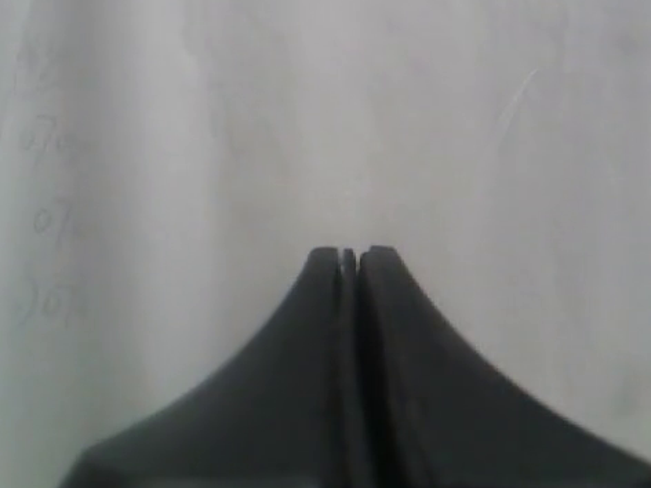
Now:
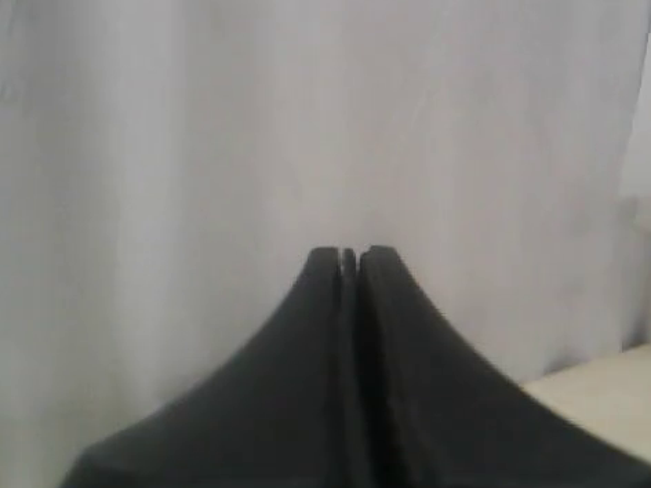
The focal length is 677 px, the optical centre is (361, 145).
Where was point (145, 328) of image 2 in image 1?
out of view
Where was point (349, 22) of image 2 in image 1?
[376, 213]
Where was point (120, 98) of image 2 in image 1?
[157, 302]
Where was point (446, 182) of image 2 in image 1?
hidden
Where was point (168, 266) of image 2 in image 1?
hidden
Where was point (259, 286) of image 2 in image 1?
hidden
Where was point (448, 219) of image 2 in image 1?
hidden
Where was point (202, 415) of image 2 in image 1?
on the gripper
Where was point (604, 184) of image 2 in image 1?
[646, 360]
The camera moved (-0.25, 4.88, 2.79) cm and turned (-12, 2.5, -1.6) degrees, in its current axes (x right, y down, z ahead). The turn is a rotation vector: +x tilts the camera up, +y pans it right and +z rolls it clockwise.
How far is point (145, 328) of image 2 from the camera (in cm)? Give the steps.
In image 1: out of view, so can't triangulate
Depth by eye ≈ 66.8 cm
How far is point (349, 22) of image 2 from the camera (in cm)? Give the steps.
In image 1: (376, 213)
Lens distortion: small
Corrected for the turn = (376, 213) rotated by (12, -2.5, 1.6) degrees = (346, 71)
Parallax in y = 71 − 22 = 49 px
Pixels from centre = 71 − 145 = -74 px
Depth = (focal length × move down − pixels from centre × move ahead) / parallax = (677 × 4.88 − (-74) × 2.79) / 49 = (3303.76 − (-206.46)) / 49 = 3510.22 / 49 = 71.6 cm
